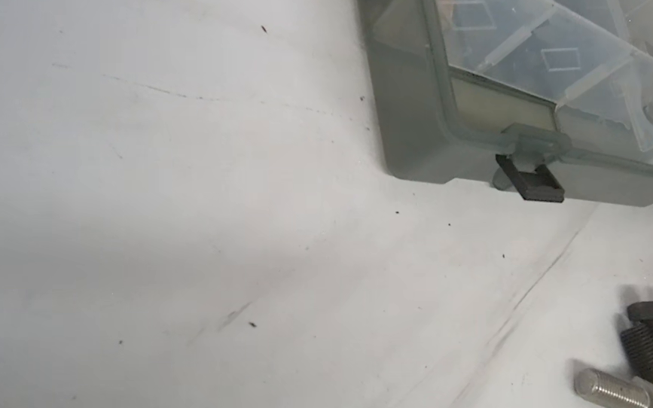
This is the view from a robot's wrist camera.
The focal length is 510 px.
Estimate the real-world distance between the spot at pixel (563,348) and the spot at pixel (196,54). Use inches. Format: JSON
Answer: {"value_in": 8.1}
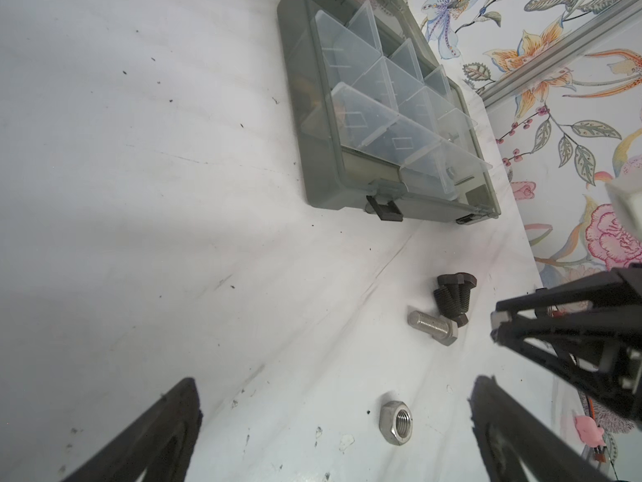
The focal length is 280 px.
Estimate the real-world distance between the spot at pixel (177,318) and the spot at pixel (233,41). Use inches. Format: JSON
Answer: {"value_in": 7.8}
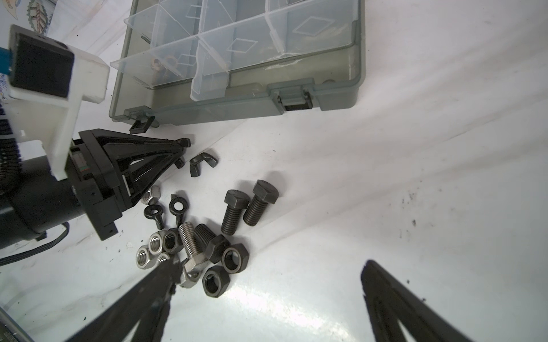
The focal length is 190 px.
Estimate the real-world distance between the spot at pixel (245,307) and the spot at pixel (490,144). Use inches. Format: JSON
Answer: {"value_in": 9.3}
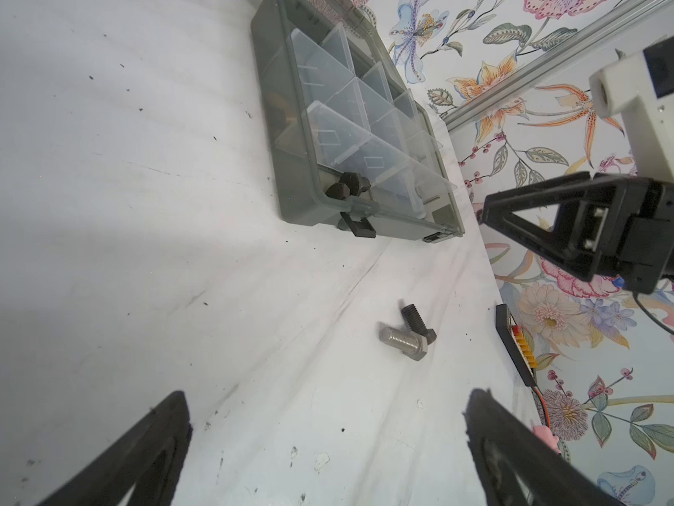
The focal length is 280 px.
Estimate the real-world distance between the spot at pixel (632,489) and the spot at pixel (598,152). Use inches. Format: JSON
Answer: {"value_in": 24.3}
